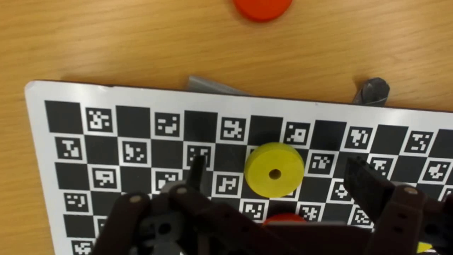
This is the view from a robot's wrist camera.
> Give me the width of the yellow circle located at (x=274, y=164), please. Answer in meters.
0.036 meters.
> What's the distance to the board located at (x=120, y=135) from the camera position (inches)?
6.2 inches.
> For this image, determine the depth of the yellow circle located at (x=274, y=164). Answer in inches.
6.2 inches.
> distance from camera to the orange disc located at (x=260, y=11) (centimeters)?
15.1 centimeters.
